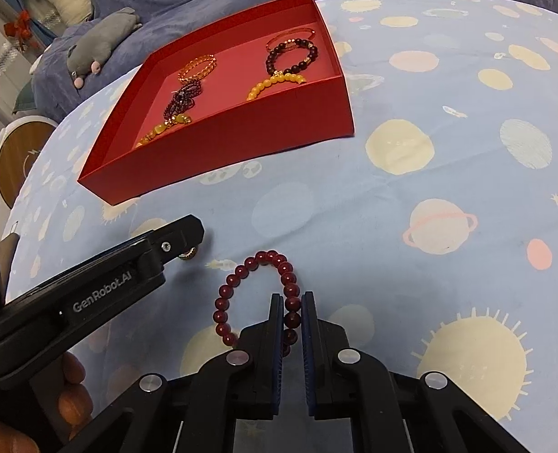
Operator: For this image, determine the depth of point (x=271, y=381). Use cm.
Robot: 7.0 cm
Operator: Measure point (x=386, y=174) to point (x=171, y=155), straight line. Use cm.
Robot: 15.1 cm
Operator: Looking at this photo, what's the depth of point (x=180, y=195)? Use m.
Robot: 0.217 m
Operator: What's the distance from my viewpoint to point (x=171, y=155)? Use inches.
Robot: 7.7 in
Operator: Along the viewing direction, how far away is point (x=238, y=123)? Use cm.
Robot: 17.3 cm
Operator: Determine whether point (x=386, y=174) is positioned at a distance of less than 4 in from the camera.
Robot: Nope
